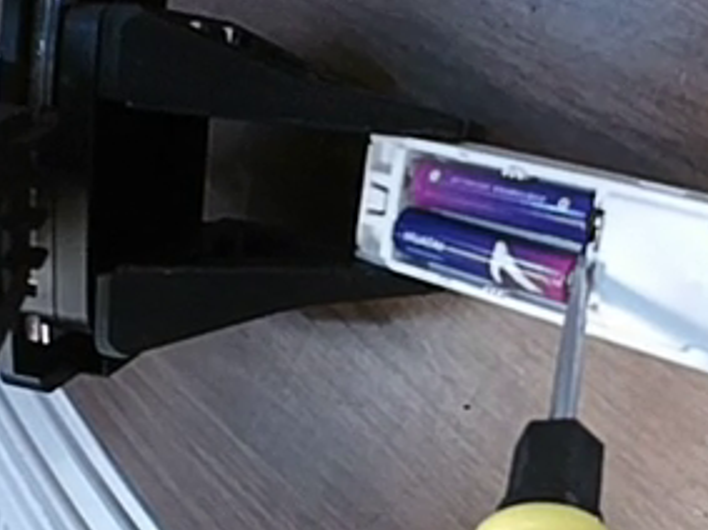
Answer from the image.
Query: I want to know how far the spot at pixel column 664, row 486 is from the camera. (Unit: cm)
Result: 16.5 centimeters
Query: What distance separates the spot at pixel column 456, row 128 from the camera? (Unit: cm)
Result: 17.9 centimeters
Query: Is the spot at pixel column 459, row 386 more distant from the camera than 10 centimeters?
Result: yes
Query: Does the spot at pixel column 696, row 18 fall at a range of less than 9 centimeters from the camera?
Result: no
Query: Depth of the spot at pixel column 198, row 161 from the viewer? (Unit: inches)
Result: 8.8 inches
